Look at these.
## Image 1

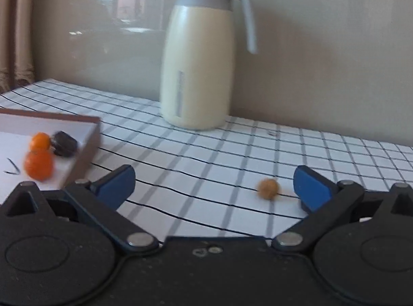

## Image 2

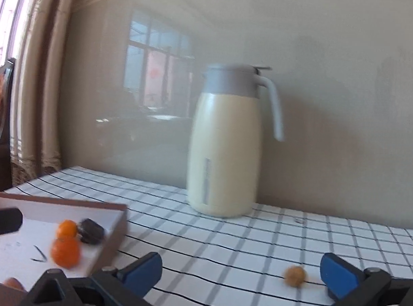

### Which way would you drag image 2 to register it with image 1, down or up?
up

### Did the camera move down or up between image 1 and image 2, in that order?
up

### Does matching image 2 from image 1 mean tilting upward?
yes

